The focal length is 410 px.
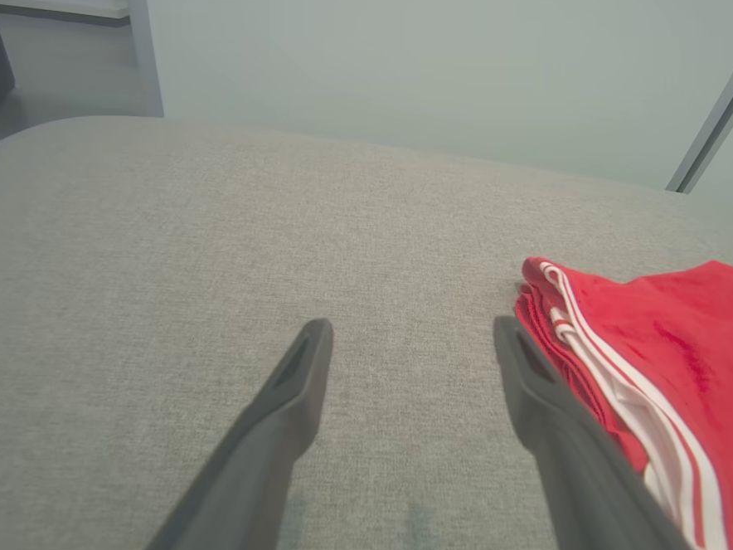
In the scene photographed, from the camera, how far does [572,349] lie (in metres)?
0.194

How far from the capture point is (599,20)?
1.868ft

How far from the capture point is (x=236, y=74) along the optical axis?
0.640 metres

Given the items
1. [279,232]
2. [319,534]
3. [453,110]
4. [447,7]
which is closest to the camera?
[319,534]

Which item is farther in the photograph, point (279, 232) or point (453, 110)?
point (453, 110)

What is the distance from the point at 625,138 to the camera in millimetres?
680

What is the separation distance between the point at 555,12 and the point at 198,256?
0.621m

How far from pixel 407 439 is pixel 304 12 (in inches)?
24.03

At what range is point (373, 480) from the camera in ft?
0.530

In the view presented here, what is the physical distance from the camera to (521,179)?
39.4 cm

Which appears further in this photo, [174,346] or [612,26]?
[612,26]

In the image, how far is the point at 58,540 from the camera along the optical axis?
143mm

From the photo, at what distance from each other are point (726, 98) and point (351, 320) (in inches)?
32.76

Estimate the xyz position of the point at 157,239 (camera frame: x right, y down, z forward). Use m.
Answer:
(-0.124, -0.021, 0.258)

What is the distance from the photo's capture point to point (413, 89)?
64.5cm

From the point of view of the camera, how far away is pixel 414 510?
15.5 centimetres

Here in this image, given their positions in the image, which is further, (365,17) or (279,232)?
(365,17)

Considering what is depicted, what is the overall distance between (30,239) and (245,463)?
257 millimetres

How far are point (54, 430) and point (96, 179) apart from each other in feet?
0.670

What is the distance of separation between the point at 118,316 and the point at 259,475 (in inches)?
6.90

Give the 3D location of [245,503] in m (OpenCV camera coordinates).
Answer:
(-0.018, 0.035, 0.064)

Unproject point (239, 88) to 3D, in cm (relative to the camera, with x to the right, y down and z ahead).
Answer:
(-19.6, -28.8, 65.4)

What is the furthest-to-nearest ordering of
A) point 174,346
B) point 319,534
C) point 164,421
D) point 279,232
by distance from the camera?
point 279,232 → point 174,346 → point 164,421 → point 319,534
